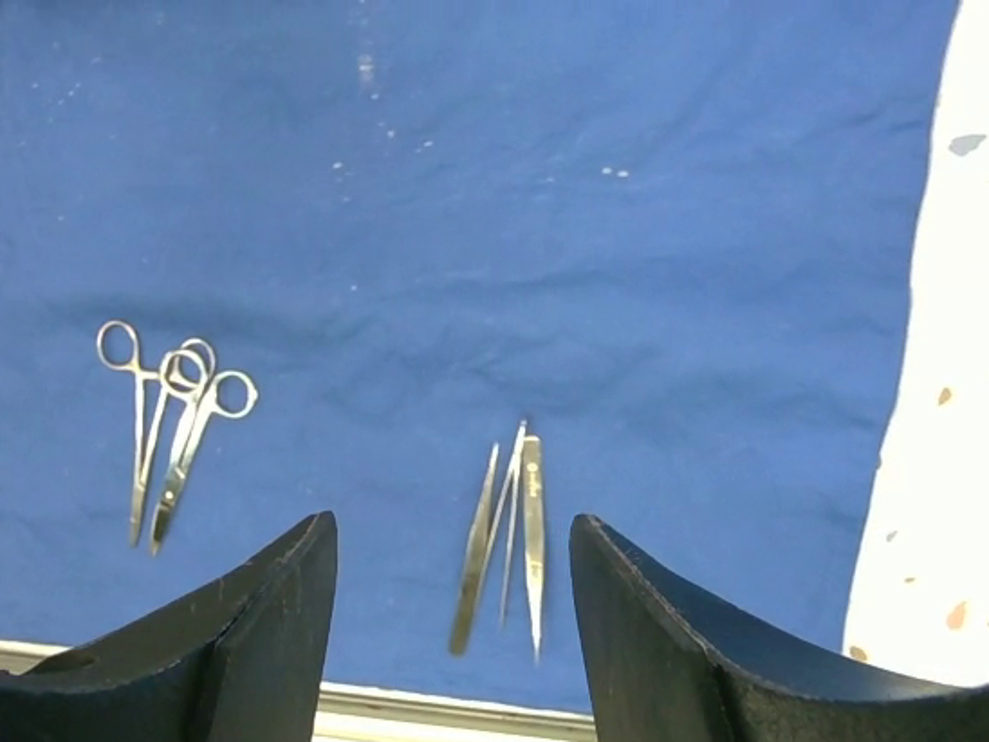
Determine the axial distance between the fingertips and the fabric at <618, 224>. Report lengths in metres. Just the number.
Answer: 0.242
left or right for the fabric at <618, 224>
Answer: right
